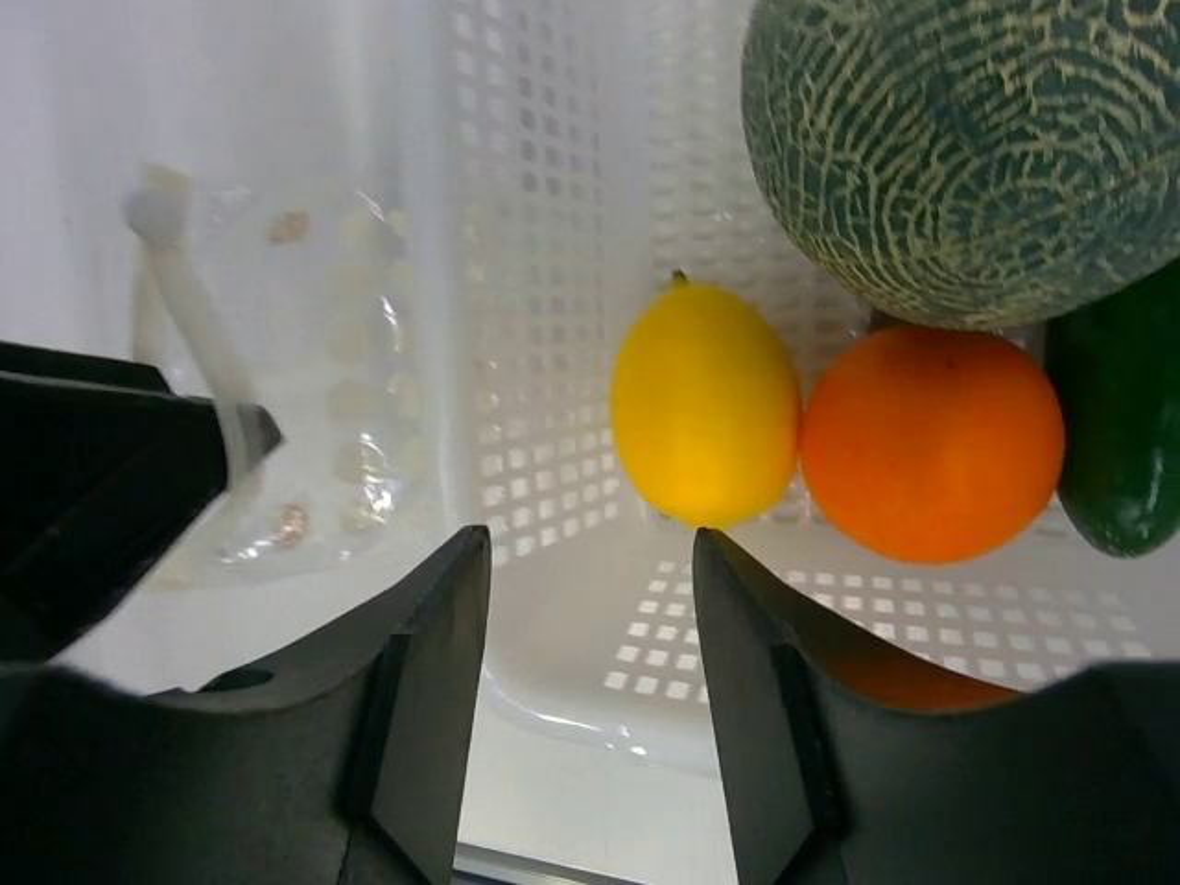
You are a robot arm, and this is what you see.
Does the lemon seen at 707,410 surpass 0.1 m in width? No.
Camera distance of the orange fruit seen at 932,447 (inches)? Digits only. 7.9
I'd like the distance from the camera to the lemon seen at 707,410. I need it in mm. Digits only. 231
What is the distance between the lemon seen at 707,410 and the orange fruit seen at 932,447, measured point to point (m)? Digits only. 0.067
